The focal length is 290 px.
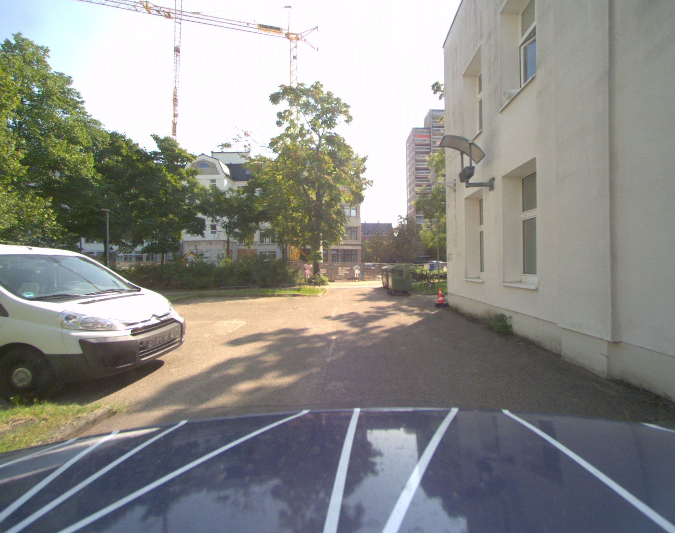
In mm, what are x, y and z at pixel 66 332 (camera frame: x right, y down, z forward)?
(-3047, 748, 3542)

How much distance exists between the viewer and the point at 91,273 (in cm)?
515

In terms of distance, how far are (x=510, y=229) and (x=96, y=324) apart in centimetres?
700

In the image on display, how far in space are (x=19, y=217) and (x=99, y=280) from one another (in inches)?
403

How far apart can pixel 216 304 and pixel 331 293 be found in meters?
6.18

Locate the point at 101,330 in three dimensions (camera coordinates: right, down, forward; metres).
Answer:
(-2.85, 0.79, 3.78)

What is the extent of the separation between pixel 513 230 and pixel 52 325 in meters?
7.33

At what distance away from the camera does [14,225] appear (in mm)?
11044

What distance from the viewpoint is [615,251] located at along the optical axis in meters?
3.09

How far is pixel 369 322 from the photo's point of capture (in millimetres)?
8373

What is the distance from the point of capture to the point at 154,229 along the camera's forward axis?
18.0 meters

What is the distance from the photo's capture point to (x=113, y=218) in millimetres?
17662

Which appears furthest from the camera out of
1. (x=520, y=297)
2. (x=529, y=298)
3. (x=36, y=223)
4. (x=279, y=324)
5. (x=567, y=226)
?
(x=36, y=223)

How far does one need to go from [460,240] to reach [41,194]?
66.9 ft

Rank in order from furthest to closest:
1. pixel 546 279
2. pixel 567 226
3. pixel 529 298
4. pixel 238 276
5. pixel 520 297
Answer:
1. pixel 238 276
2. pixel 520 297
3. pixel 529 298
4. pixel 546 279
5. pixel 567 226

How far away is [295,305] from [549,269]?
8795 millimetres

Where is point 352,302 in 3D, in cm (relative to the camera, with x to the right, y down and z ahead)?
(70, 148, 1198)

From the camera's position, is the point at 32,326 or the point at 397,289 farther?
the point at 397,289

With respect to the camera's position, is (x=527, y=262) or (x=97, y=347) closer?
(x=97, y=347)

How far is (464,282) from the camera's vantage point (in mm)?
7797

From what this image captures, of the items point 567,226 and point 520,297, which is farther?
point 520,297

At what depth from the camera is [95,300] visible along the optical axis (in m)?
4.49

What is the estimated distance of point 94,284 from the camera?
494cm
